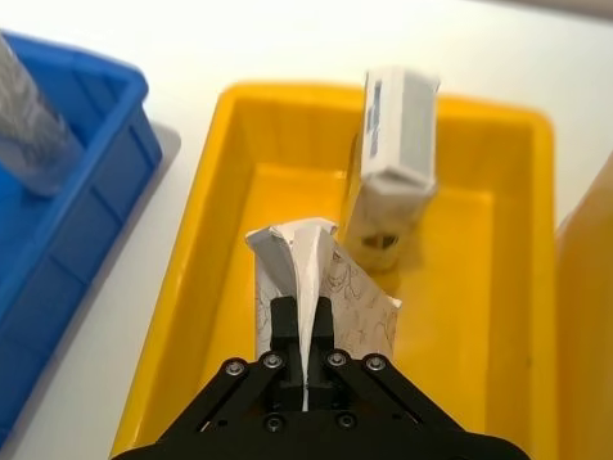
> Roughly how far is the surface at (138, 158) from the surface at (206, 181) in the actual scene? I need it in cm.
8.8 cm.
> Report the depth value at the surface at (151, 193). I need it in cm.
35.0 cm.
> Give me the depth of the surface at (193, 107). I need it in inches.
15.1 in.
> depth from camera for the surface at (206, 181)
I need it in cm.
26.8 cm.
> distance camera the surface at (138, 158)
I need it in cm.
33.0 cm.
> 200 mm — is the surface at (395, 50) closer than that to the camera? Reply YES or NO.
NO.
